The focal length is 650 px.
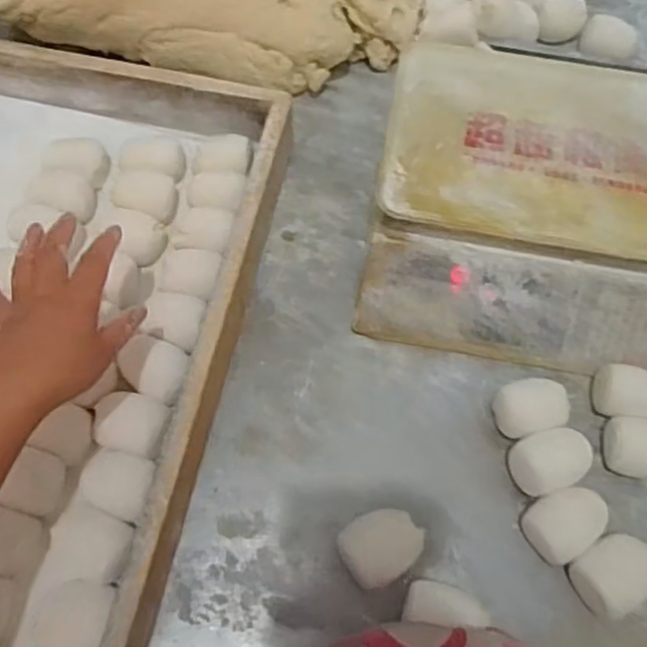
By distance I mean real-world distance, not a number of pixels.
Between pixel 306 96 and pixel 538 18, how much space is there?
305 mm

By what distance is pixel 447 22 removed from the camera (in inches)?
28.35

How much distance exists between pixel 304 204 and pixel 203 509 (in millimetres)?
338

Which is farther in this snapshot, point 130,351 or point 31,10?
point 31,10

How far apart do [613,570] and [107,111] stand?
67.8 centimetres

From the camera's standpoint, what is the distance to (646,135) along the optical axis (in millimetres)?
639

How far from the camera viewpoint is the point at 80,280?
47.3 cm

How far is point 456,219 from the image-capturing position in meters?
0.57

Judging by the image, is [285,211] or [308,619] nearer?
[308,619]

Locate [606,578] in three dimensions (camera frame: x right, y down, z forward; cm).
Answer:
(22.5, 20.3, 51.3)

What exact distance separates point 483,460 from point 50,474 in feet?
1.21

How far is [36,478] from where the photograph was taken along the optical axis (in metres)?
0.52

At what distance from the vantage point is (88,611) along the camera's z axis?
0.48m

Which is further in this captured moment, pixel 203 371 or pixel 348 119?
pixel 348 119

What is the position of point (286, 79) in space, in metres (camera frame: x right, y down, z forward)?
(-0.042, -0.278, 0.734)

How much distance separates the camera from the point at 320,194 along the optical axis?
27.85 inches

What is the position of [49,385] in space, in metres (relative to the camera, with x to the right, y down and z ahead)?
(-0.179, 0.041, 0.423)

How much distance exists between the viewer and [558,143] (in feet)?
2.05

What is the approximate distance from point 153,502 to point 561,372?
385 millimetres

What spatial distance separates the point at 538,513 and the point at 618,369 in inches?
5.76

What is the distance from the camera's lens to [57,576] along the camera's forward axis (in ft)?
1.59

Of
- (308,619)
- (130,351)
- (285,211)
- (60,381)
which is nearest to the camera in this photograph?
(60,381)

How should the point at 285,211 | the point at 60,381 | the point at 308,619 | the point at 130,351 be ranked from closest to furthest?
the point at 60,381, the point at 308,619, the point at 130,351, the point at 285,211
